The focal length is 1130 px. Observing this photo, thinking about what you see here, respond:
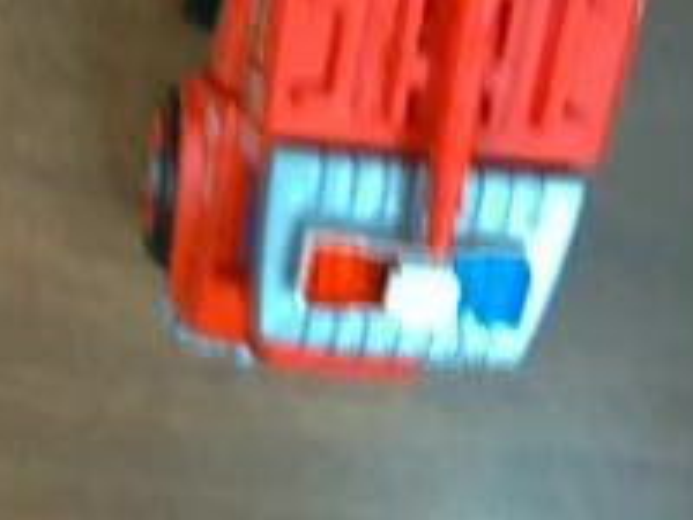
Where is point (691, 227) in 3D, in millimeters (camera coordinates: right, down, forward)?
(64, -7, 234)

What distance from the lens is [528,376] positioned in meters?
0.240

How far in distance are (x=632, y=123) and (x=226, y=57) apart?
0.093 metres

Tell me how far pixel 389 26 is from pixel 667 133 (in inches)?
3.99

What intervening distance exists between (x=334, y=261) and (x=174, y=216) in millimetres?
39

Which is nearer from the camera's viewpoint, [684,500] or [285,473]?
[285,473]

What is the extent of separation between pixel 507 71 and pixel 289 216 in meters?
0.032

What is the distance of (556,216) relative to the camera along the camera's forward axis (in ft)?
0.499

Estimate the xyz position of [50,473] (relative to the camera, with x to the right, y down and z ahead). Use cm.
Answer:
(-6.2, 4.4, 22.9)

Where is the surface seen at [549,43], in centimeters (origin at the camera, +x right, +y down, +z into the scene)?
(2.4, -2.7, 14.3)

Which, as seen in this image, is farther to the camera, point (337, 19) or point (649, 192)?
point (649, 192)

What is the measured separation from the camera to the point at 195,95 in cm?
17.1

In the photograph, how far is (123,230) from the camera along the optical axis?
0.212m

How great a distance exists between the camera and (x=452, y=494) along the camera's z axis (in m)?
0.249

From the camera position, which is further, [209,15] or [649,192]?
[649,192]

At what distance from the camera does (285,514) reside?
24.3 centimetres

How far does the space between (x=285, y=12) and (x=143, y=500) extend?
13.3 centimetres

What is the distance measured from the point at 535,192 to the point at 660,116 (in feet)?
0.273

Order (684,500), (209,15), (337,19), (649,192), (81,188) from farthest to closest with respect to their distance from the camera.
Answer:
1. (684,500)
2. (649,192)
3. (81,188)
4. (209,15)
5. (337,19)

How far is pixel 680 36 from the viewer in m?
0.219

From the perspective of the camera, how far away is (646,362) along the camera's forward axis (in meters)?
0.244

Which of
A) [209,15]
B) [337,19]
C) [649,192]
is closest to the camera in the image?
[337,19]

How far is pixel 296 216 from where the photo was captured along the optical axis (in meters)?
0.145
